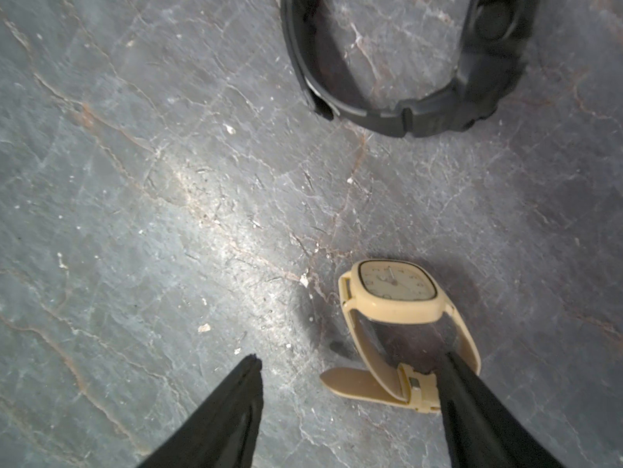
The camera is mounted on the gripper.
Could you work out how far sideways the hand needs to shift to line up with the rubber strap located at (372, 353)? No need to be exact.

right 9 mm

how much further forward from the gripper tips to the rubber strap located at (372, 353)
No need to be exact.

12 mm

